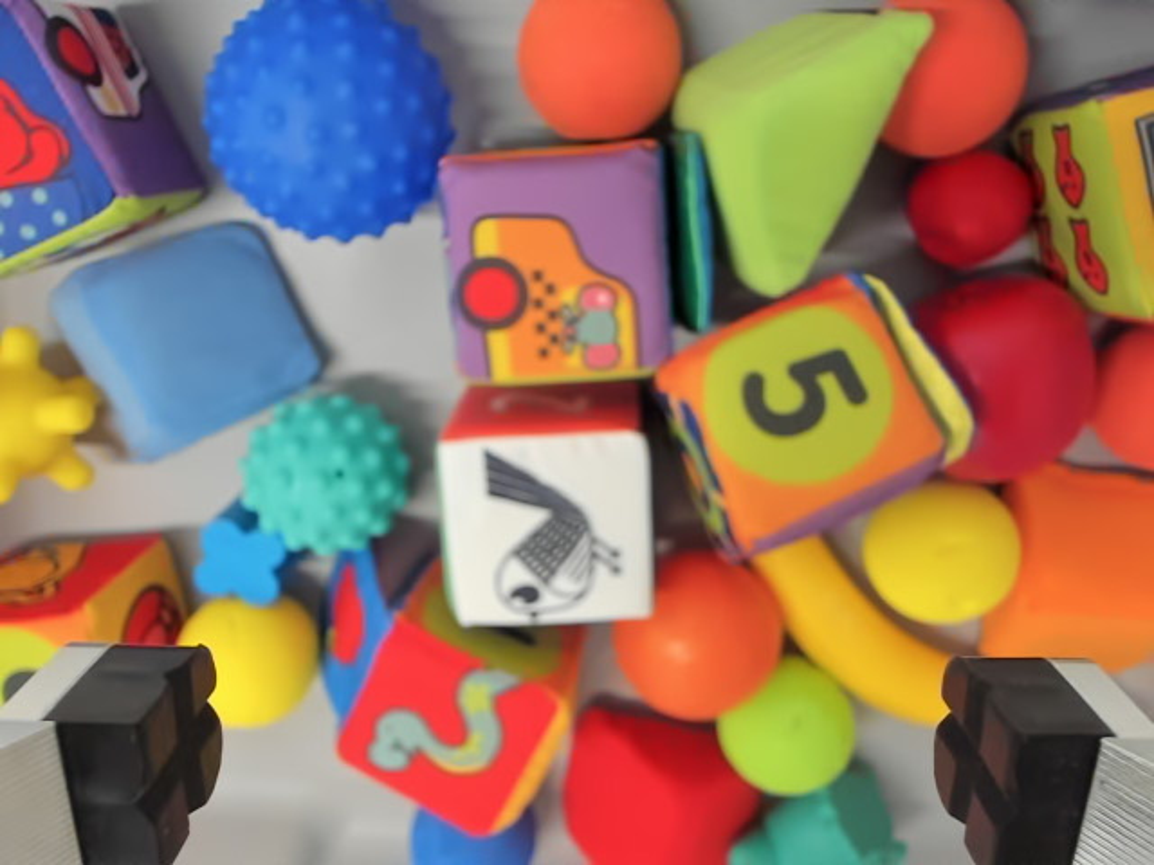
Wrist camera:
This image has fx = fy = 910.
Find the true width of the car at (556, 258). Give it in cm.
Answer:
Maybe 5.9 cm.
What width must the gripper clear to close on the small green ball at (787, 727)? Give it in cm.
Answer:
Something like 5.6 cm.
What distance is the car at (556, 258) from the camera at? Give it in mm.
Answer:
The depth is 305 mm.
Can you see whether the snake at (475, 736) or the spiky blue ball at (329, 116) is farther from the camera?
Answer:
The snake lies farther out.
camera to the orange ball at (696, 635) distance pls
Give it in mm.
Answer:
362 mm.
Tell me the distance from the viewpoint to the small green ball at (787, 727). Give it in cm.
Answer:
Looks like 38.8 cm.
